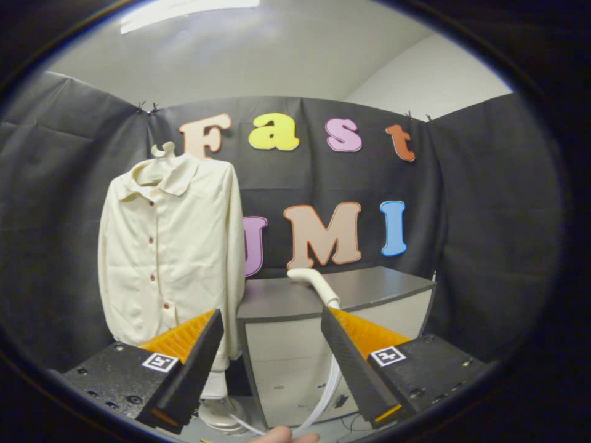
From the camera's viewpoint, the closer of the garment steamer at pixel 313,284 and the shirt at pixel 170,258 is the shirt.
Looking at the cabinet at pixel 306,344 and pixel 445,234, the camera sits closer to the cabinet at pixel 306,344.
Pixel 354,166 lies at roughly 36.4 inches from the camera.
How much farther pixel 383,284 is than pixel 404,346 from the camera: 17.7 inches.
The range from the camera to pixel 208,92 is 57.4 inches.
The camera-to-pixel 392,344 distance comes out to 3.2 inches.
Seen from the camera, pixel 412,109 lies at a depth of 42.7 inches.
